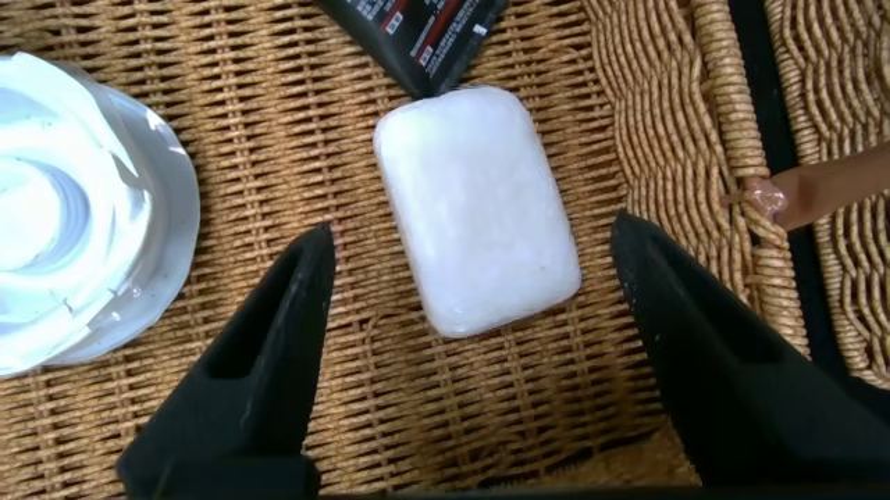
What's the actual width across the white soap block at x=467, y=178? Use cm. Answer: 5.8 centimeters.
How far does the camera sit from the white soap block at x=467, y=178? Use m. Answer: 0.157 meters.
